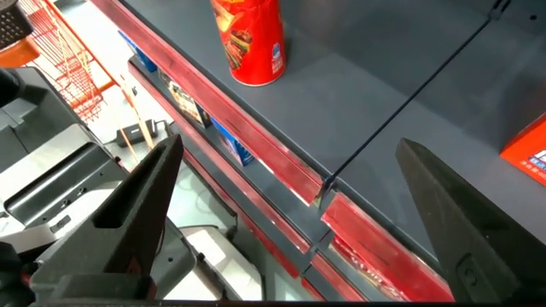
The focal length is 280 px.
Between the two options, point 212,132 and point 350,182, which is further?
point 212,132

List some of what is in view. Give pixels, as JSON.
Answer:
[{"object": "red wire cart", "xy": [60, 59]}]

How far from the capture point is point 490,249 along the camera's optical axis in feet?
0.231

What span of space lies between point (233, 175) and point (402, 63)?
537mm

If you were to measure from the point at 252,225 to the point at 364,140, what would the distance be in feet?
3.174

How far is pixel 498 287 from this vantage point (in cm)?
6.8

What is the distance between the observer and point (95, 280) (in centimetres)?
6.2

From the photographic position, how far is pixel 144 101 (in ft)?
5.535

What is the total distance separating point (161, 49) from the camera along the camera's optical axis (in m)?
0.372

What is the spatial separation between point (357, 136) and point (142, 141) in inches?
59.19

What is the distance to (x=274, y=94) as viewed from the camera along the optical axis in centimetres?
30.9

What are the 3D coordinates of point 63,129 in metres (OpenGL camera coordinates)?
(-0.338, 0.039, -0.445)

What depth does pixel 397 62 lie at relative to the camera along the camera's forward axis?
31.1 cm

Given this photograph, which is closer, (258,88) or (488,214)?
(488,214)

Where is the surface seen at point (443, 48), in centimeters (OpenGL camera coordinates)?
(18.9, 11.8, -31.3)

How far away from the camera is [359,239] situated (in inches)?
9.83

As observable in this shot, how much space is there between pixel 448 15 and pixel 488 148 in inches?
7.04

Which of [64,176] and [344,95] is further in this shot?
[64,176]
